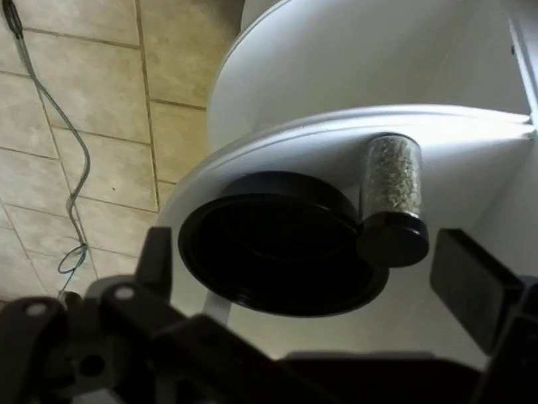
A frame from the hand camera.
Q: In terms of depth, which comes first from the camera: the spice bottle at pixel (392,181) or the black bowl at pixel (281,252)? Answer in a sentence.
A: When the spice bottle at pixel (392,181) and the black bowl at pixel (281,252) are compared by distance to the camera, the closer is the spice bottle.
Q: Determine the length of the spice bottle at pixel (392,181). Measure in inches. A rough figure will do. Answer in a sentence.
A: The longest visible dimension of the spice bottle at pixel (392,181) is 4 in.
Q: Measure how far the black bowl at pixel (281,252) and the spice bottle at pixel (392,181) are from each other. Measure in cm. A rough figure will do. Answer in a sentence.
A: The real-world distance between the black bowl at pixel (281,252) and the spice bottle at pixel (392,181) is approximately 19 cm.
